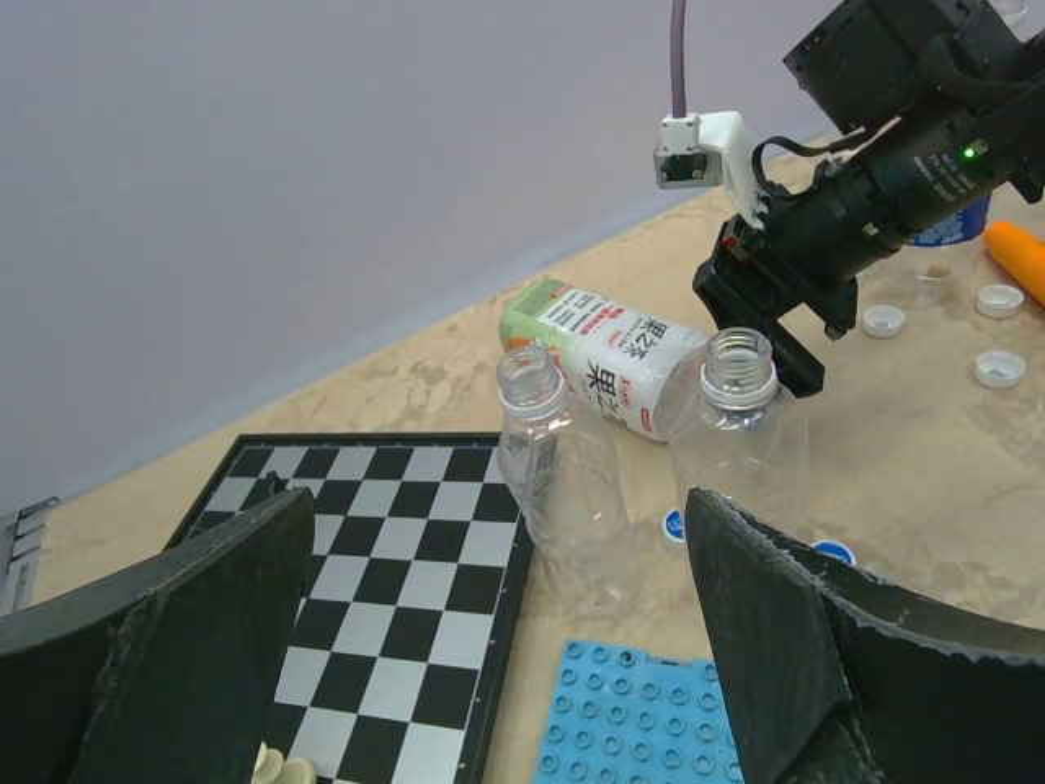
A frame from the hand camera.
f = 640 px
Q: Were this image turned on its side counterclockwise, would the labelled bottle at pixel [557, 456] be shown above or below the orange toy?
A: Below.
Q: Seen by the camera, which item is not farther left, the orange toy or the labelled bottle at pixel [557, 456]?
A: The orange toy.
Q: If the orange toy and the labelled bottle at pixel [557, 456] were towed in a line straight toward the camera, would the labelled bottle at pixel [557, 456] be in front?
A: Yes.
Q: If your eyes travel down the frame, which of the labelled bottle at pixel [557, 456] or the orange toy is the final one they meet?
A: The labelled bottle.
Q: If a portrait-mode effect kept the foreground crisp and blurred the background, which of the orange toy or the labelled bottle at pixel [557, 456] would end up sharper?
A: The labelled bottle.
